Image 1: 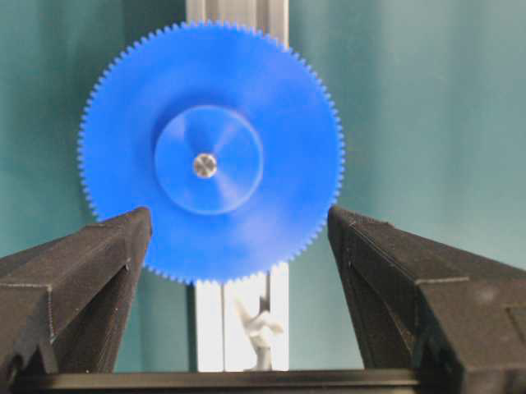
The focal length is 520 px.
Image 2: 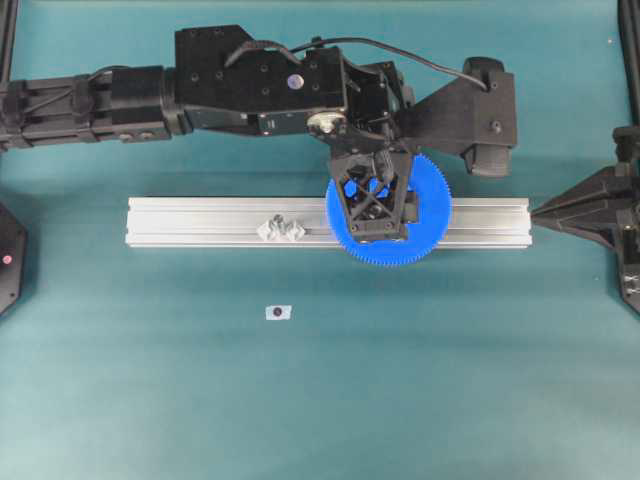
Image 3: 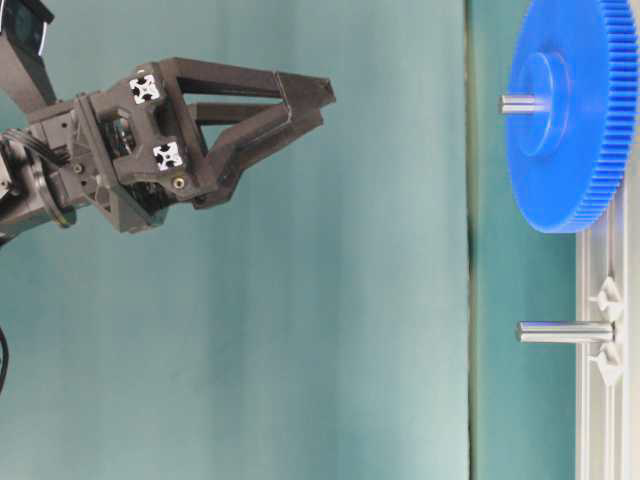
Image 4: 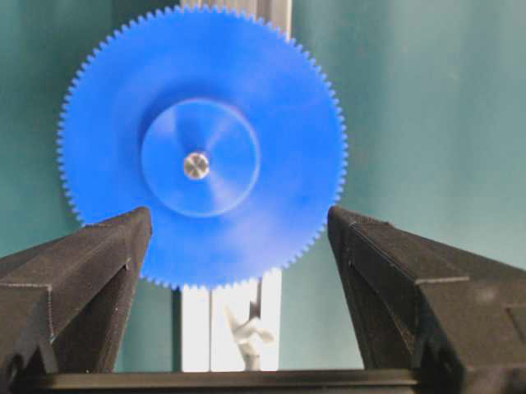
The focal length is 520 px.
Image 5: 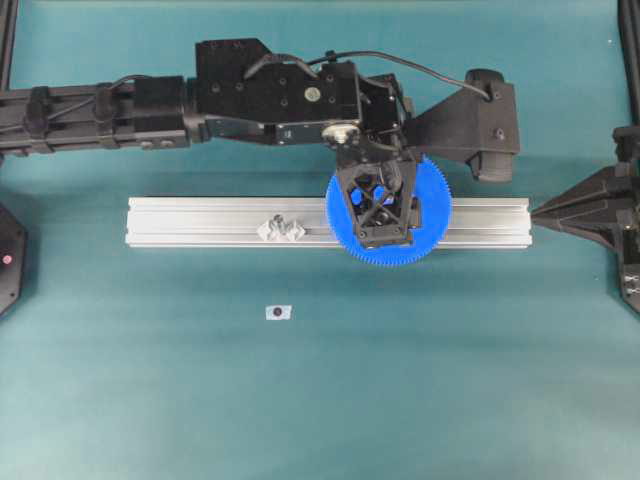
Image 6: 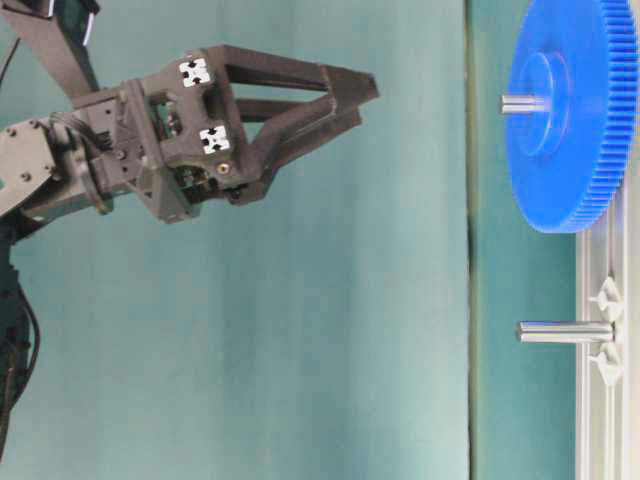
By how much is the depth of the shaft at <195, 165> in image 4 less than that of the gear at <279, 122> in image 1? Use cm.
4.4
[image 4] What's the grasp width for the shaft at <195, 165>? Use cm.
1.2
